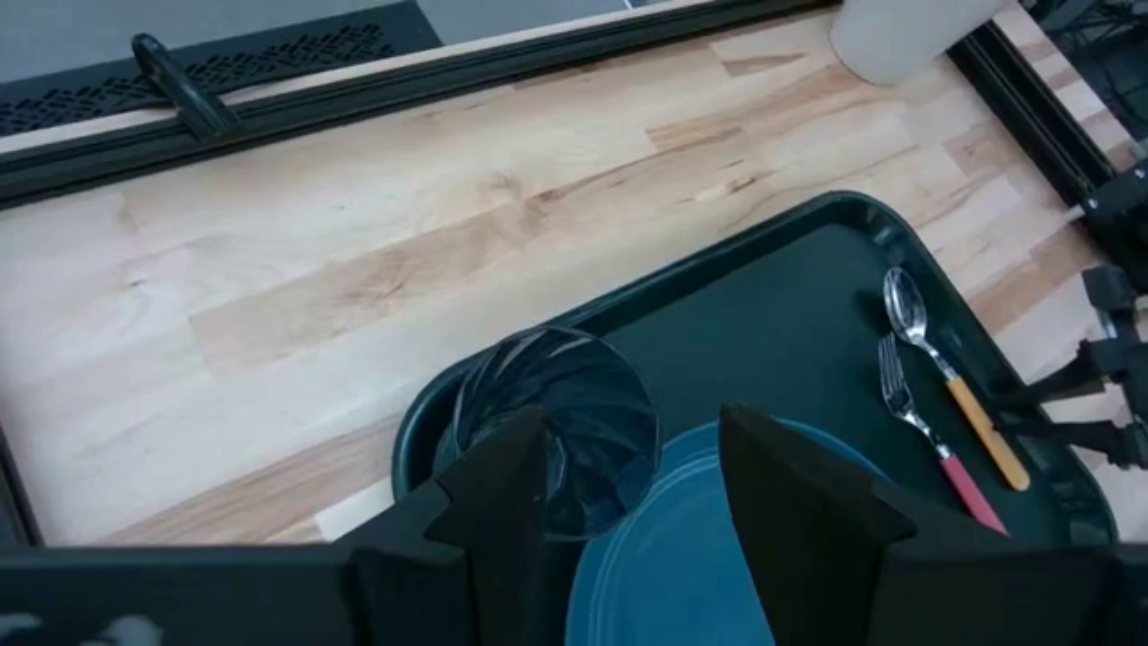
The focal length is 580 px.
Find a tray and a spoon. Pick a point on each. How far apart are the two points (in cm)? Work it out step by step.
Tray: pixel (750, 325), depth ≈ 43.0 cm
Spoon: pixel (906, 313), depth ≈ 47.4 cm
Offset in the image plane ≈ 14.2 cm
Depth offset = 47.4 − 43.0 = 4.4 cm
Distance = √(offset in the image plane² + depth offset²) = √(14.2² + 4.4²) = 14.9 cm
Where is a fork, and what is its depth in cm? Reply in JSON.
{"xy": [894, 388], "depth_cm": 44.3}
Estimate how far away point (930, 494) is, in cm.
42.4
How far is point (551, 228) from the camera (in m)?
0.41
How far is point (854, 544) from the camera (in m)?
0.06
